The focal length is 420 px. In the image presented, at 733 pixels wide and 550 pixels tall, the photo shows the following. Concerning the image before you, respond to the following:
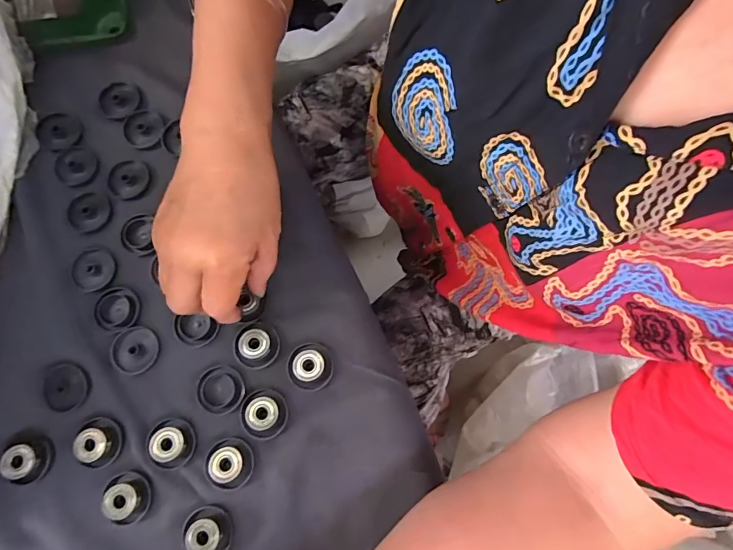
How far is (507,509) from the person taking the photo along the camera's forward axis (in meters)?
0.251

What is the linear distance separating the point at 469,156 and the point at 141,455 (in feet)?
0.999

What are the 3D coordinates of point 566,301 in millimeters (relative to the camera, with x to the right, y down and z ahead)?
(133, 18, 283)

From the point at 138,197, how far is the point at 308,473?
0.251 meters

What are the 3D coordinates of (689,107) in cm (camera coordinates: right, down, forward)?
(12.4, -6.4, 16.3)

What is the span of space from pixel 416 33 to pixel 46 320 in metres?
0.326

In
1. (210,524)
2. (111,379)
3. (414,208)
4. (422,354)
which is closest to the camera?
(210,524)

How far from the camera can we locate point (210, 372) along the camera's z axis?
1.018 feet

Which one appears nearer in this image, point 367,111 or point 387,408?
point 387,408

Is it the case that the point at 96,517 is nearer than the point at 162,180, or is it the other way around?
the point at 96,517

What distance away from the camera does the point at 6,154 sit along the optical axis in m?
0.335

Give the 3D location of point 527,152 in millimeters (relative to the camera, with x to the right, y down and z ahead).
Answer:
(89, -68, 234)

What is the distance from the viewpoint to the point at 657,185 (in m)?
0.185

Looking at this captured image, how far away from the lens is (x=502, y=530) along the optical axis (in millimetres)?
245

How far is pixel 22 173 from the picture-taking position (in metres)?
0.335

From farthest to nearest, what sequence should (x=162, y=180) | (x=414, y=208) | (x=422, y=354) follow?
(x=414, y=208) → (x=422, y=354) → (x=162, y=180)

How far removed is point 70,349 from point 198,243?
0.517 ft

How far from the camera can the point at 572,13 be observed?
0.575ft

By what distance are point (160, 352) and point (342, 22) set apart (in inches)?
14.72

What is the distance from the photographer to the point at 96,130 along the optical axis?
13.85 inches

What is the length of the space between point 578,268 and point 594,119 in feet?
0.340

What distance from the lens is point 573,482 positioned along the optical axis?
250 millimetres
